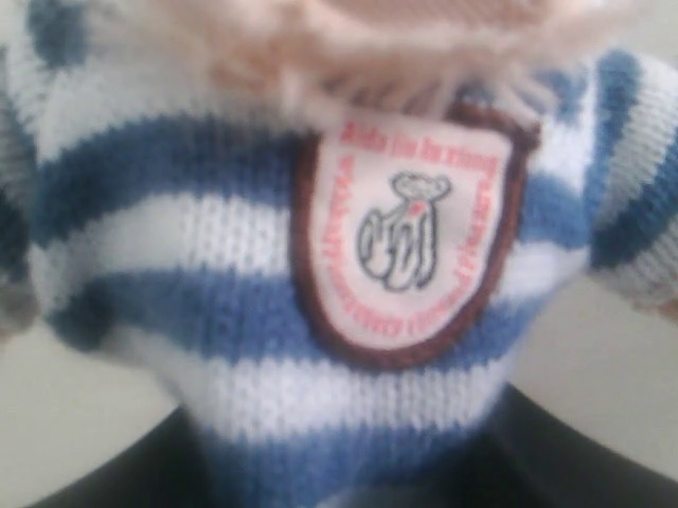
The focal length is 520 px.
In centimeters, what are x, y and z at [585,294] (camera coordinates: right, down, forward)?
(10.2, 2.7, 21.6)

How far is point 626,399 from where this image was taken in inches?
8.61

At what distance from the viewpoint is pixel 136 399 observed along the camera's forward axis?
0.229 meters

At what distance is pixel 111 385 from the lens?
0.751 feet

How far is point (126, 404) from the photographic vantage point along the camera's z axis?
9.02 inches

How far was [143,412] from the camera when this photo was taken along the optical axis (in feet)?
0.751

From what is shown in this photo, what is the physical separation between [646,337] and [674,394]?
27mm

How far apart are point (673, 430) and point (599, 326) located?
0.053 meters

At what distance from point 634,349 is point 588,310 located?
0.025 m

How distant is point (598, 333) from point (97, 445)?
0.219m

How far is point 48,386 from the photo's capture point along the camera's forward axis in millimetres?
230

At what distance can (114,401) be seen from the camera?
0.229m

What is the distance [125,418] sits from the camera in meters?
0.229

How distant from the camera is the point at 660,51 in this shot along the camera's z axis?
0.684 feet

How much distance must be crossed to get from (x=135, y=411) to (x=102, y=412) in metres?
0.014

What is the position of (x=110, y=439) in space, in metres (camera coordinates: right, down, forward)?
(-0.099, 0.092, 0.230)

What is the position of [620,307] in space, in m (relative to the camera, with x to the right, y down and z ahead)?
(0.116, 0.032, 0.216)

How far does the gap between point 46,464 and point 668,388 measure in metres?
0.268
